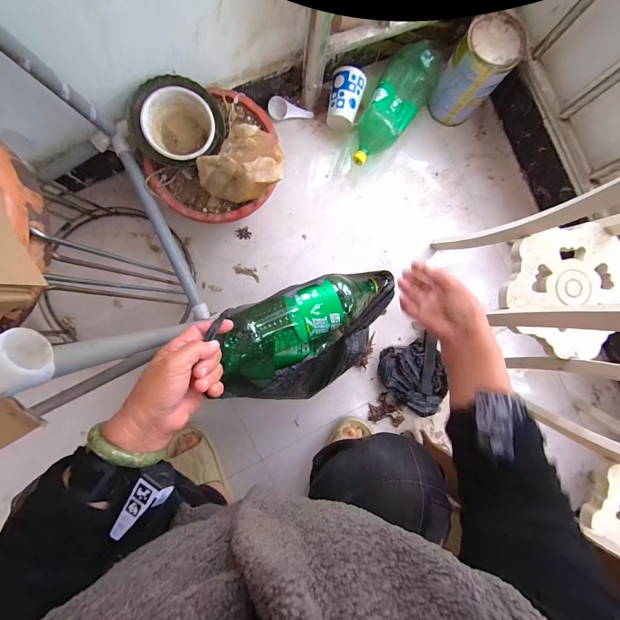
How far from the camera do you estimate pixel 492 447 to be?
30.5 cm

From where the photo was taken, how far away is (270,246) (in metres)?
0.711

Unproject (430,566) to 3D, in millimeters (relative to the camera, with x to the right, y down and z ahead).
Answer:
(79, 170, 189)

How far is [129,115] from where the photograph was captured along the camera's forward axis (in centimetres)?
51.6

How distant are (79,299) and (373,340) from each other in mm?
708

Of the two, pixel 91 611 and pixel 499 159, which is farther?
pixel 499 159

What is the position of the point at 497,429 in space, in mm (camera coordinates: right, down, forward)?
(199, 127, 303)

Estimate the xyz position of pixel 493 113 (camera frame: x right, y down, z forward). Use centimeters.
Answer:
(47.8, -51.1, 74.3)

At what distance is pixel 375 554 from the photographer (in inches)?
8.28

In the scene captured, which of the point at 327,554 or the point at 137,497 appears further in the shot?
the point at 137,497

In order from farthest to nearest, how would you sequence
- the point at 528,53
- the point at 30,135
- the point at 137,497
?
the point at 528,53, the point at 30,135, the point at 137,497

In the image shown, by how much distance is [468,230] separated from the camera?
0.739m

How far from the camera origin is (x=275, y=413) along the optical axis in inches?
27.89

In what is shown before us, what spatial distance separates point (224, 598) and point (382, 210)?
749mm

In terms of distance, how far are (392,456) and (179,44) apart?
75.4 cm

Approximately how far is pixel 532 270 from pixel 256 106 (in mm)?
593

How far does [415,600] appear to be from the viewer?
178 millimetres

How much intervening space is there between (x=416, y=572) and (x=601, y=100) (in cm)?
81.9

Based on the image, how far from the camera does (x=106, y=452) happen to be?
265 mm

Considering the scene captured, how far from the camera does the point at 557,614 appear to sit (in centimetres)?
21.6

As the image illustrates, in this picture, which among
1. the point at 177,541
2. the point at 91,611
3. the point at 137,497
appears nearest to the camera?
the point at 91,611

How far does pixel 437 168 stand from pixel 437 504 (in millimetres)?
740

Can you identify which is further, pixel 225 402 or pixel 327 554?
pixel 225 402
